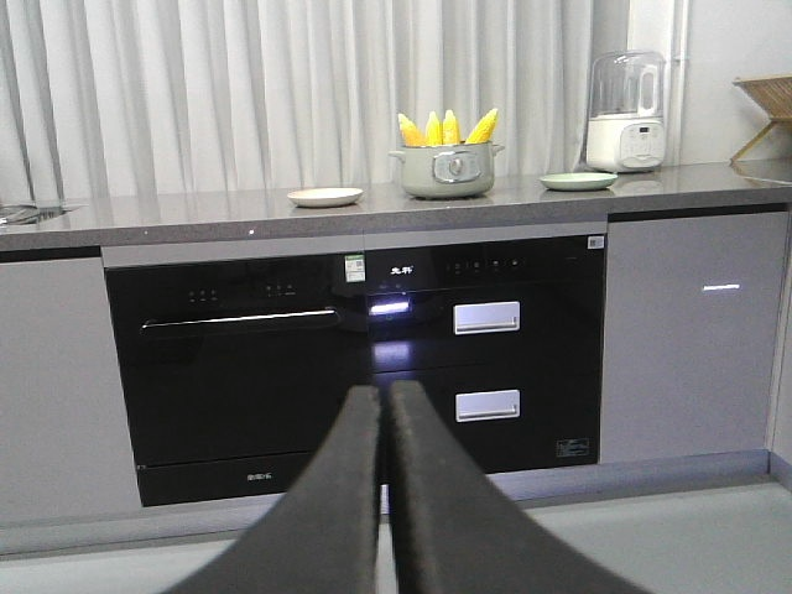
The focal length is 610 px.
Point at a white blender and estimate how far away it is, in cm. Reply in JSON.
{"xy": [625, 141], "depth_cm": 182.4}
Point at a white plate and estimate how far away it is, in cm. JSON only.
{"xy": [317, 197], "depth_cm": 152.9}
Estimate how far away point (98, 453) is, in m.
1.464
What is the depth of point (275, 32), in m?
1.847
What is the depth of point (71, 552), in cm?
152.9
